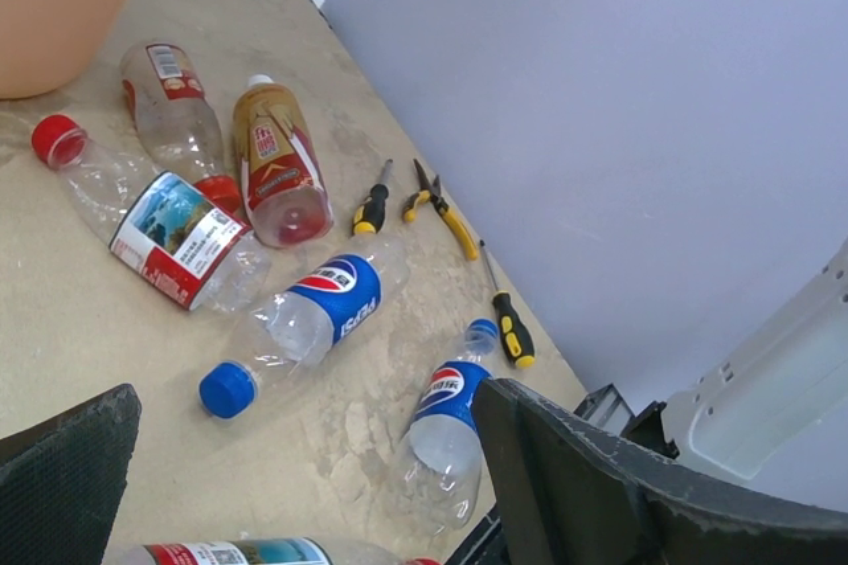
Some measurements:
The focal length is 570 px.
A point further along the ray from the Pepsi bottle near (290, 331) past the yellow-and-black screwdriver near (515, 339) lies on which side of the yellow-and-black screwdriver near (515, 339), right or left?
Options: right | left
right
Suppose a bug flipped the camera feed horizontally. Would the Pepsi bottle near (290, 331) then show up to the right or left of the yellow-and-black screwdriver near (515, 339)?
Options: right | left
right
